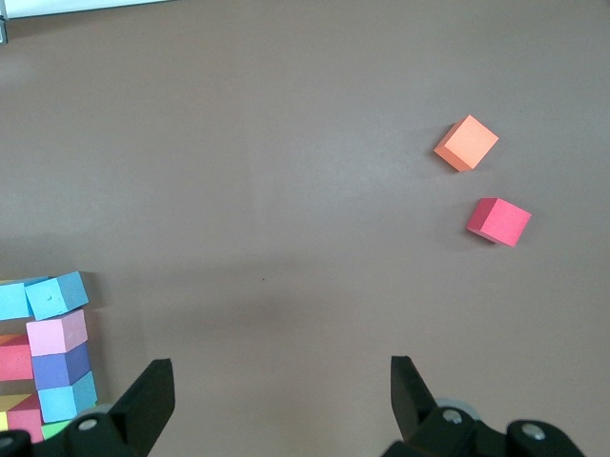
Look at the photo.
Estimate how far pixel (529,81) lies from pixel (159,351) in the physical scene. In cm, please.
81.8 centimetres
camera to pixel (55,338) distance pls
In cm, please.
62.4 centimetres
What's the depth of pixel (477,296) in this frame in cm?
65.9 centimetres
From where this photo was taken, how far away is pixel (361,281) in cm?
66.4 centimetres
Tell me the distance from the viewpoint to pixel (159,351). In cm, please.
68.6 centimetres
